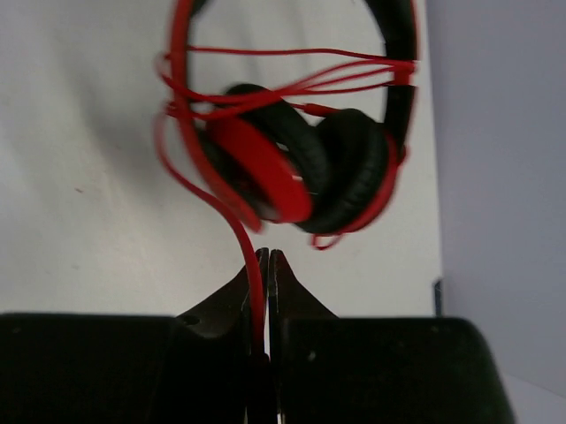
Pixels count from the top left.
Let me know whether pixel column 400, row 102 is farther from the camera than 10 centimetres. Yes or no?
Yes
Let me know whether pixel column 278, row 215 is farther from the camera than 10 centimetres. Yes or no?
Yes
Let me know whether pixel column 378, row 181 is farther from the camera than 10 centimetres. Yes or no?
Yes
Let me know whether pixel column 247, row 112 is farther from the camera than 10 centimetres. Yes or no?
Yes
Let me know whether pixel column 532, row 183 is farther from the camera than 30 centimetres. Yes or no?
Yes
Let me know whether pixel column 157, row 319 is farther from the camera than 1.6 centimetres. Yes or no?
Yes
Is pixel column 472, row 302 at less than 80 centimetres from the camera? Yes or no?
Yes
